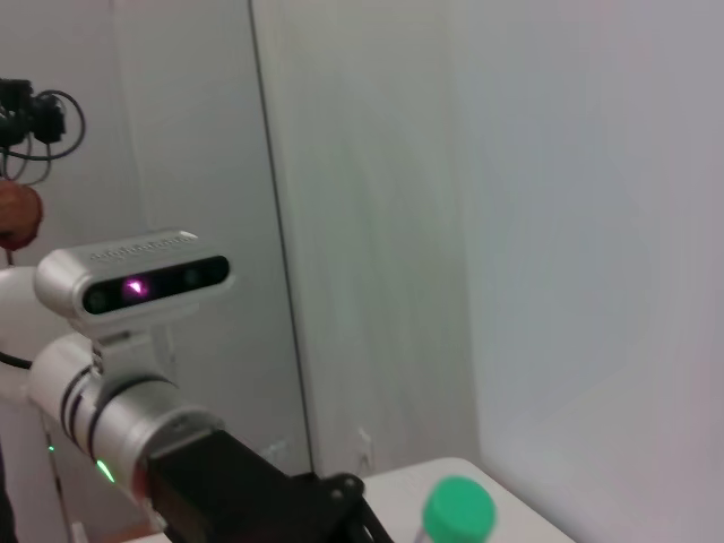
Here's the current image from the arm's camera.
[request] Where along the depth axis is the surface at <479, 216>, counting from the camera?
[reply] around 0.77 metres
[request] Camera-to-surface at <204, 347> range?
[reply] around 2.16 metres
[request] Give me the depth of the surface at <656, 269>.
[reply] around 0.53 metres
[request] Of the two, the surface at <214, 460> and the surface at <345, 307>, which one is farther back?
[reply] the surface at <345, 307>
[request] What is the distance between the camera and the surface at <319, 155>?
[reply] around 1.73 metres
